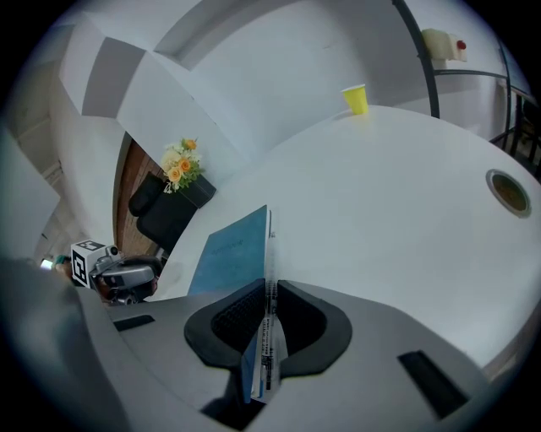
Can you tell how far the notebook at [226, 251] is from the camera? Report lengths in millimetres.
158
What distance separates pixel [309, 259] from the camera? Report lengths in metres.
0.109
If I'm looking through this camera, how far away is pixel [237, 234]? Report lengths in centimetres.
17.2
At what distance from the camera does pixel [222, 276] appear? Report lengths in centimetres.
14.0
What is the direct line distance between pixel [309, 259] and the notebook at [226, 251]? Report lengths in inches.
4.1
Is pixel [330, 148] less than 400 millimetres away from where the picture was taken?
yep
